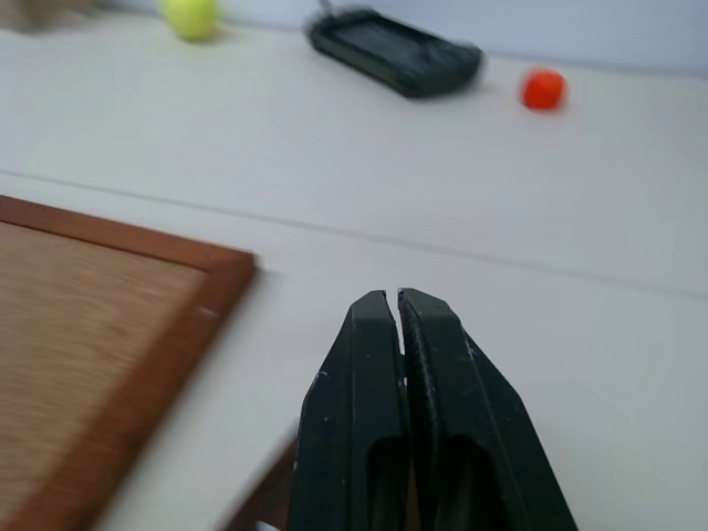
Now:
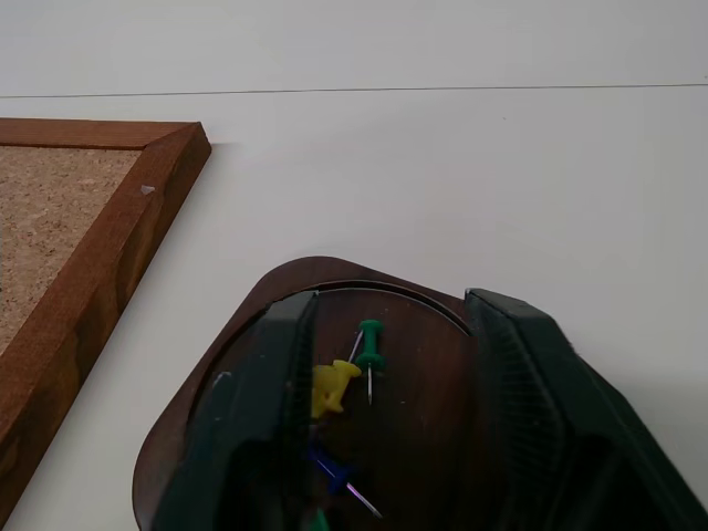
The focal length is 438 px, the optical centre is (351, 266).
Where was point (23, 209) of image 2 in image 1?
[87, 308]
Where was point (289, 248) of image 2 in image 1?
hidden
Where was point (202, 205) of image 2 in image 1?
[250, 333]
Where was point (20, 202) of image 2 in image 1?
[85, 301]
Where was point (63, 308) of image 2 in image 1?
[120, 422]
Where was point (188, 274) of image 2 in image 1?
[231, 402]
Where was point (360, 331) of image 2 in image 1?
moved
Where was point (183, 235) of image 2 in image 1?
[230, 360]
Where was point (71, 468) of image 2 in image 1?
out of view
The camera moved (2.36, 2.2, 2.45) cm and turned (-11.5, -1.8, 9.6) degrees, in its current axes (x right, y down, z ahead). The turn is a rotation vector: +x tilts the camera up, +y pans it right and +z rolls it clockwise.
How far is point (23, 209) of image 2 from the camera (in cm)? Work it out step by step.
In image 1: (87, 308)
Lens distortion: small
With the camera's turn undone = (87, 308) rotated by (11.5, 1.8, -9.6) degrees = (111, 262)
Disparity in x = 111 - 23 = 88 px
Pixels from centre = 111 - 351 = -240 px
Depth = (focal length * move right - pixels from centre * move ahead) / disparity = (438 * 2.36 - (-240) * 2.45) / 88 = (1033.68 - (-588)) / 88 = 1621.68 / 88 = 18.4 cm
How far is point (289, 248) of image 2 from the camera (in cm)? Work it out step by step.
In image 1: hidden, so can't triangulate
Estimated depth ≈ 16.2 cm
